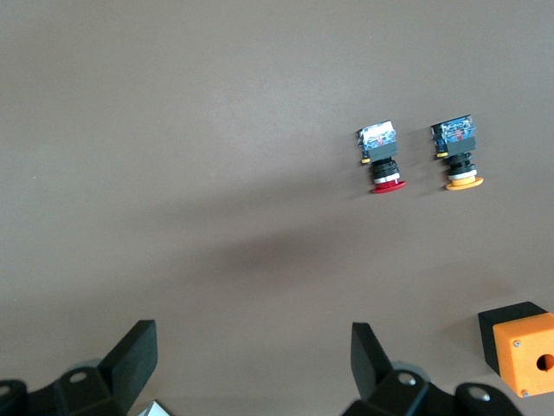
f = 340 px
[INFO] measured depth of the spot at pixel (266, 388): 18 in
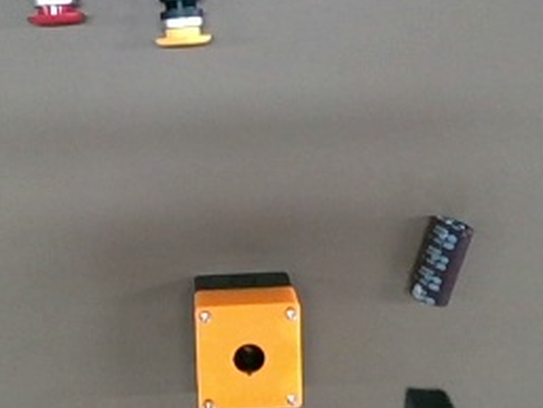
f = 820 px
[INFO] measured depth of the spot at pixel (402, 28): 23 in
